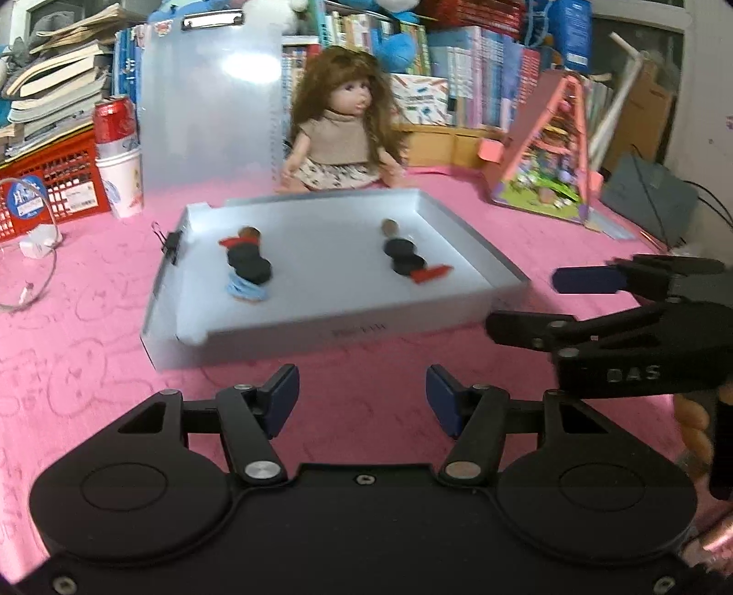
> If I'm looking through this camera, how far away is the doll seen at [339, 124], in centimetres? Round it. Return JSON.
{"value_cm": 47}
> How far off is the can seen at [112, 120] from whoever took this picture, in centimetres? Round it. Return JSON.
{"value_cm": 33}
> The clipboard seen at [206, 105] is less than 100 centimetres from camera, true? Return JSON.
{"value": true}
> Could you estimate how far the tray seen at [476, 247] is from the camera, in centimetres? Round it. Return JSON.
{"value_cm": 34}
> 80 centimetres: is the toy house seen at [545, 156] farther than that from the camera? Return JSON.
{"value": false}
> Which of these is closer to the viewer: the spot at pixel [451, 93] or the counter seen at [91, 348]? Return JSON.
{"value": "counter seen at [91, 348]"}
